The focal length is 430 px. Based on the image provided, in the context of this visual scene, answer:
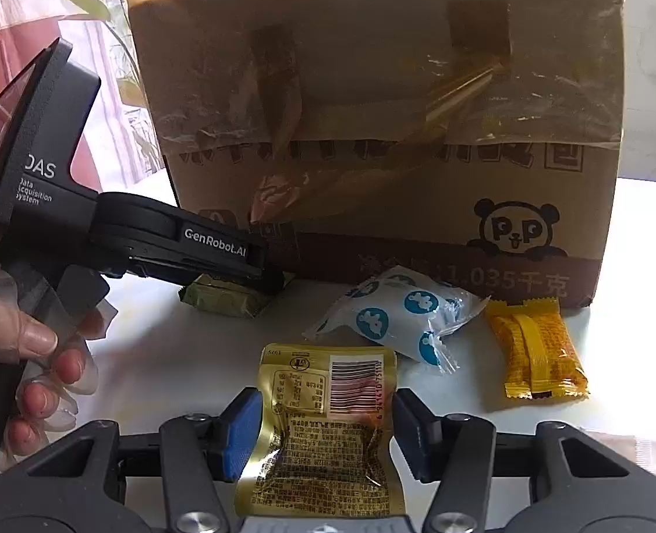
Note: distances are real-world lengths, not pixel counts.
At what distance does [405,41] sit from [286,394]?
0.168 meters

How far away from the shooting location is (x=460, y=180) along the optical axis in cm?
21.9

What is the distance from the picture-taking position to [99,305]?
206mm

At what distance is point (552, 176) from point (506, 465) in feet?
0.531

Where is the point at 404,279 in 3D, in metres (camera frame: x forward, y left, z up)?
(0.222, -0.039, -0.007)

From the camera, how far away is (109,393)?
228 mm

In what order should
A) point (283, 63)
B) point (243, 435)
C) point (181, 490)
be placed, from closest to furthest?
point (181, 490) < point (243, 435) < point (283, 63)

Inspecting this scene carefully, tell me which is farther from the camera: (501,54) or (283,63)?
(283,63)

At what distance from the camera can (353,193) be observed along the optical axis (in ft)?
0.810

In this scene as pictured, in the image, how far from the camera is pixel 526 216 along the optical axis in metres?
0.214

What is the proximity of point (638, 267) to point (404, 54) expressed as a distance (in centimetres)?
21.7

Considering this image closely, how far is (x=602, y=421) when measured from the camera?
6.31 inches

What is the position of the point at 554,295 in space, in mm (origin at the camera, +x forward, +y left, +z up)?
(229, -132, -15)

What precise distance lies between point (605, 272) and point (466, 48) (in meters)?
0.180

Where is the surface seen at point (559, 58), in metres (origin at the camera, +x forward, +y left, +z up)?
(0.164, -0.106, 0.098)

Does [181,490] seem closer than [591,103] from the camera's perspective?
Yes

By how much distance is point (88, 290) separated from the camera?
0.191 metres

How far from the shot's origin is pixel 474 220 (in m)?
0.228

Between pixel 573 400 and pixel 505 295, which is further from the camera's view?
pixel 505 295

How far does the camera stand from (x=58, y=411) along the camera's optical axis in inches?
6.49

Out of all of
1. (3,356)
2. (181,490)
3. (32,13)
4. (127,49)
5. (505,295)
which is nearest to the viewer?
(181,490)

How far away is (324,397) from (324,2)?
0.608 ft

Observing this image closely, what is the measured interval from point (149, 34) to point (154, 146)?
20.50 inches
